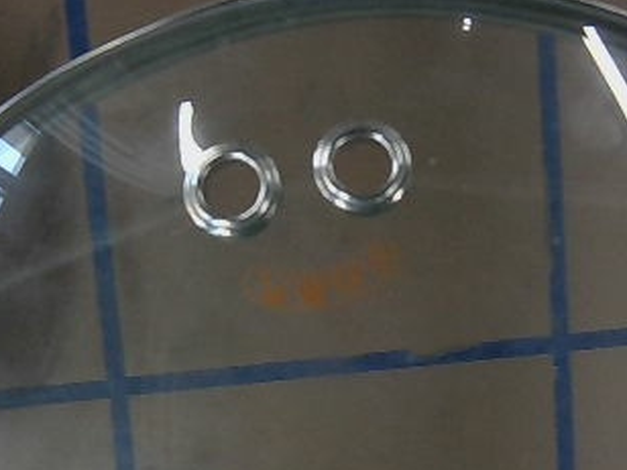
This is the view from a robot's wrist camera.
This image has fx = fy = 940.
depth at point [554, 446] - 44.7 cm
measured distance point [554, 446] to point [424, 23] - 30.9 cm
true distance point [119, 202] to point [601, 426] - 32.7 cm
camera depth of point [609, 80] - 19.6 cm
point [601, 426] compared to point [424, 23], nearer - point [424, 23]
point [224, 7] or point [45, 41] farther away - point [45, 41]
